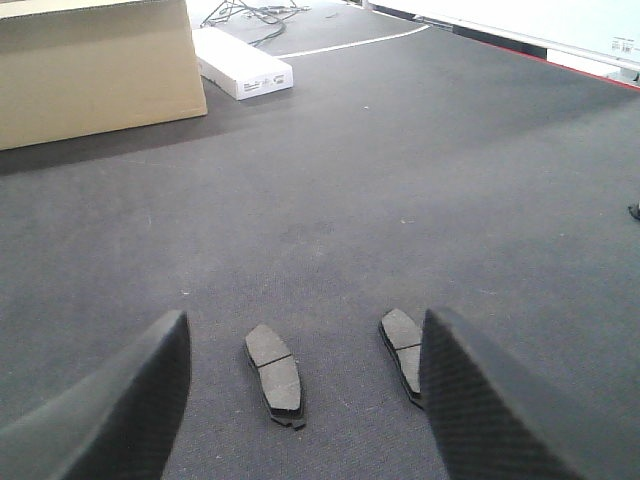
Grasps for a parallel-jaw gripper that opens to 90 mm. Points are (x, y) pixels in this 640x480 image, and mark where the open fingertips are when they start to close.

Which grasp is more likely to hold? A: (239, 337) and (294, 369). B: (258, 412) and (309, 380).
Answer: B

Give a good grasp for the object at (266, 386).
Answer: [[245, 382], [305, 360]]

